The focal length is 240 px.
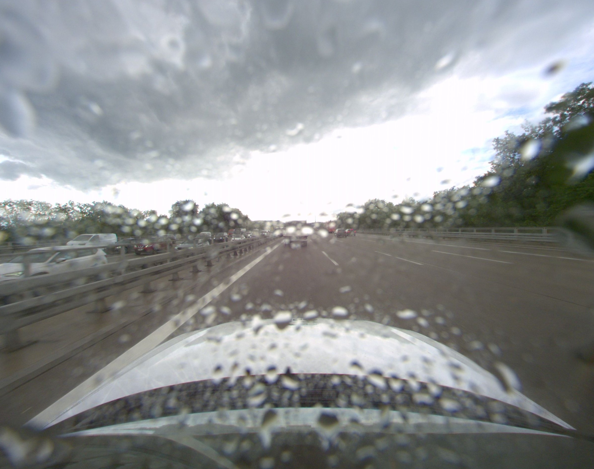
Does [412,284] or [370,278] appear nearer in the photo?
[412,284]

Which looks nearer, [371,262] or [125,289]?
[125,289]

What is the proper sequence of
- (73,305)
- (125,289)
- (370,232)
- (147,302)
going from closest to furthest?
(73,305) → (125,289) → (147,302) → (370,232)

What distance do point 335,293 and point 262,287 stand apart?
6.51 ft

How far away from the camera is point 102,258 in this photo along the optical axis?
11.5 meters

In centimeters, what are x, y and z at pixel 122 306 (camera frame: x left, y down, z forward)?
(329, 133, 458)

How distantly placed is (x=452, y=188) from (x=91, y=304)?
3206 inches

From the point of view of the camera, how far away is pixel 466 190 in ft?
109

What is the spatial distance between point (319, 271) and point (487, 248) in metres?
15.7

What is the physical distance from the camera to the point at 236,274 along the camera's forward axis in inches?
322

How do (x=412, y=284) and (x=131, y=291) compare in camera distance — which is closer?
(x=131, y=291)

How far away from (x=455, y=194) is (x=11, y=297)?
75.1 metres

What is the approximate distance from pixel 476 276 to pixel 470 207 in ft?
89.0

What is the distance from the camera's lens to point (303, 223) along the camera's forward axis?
2158 cm

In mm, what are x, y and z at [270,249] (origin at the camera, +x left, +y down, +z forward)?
(2070, 1122, 18775)

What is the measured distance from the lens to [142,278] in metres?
5.17

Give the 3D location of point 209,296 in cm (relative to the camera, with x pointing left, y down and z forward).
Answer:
(199, 139, 550)

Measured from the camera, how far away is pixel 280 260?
11.9m

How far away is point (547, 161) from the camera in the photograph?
79.0 ft

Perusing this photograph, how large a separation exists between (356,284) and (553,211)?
24.3 meters

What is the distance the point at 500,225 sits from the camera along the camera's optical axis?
25.9 meters

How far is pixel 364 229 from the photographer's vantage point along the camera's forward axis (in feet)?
234

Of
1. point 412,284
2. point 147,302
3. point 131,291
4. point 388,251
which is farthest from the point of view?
point 388,251
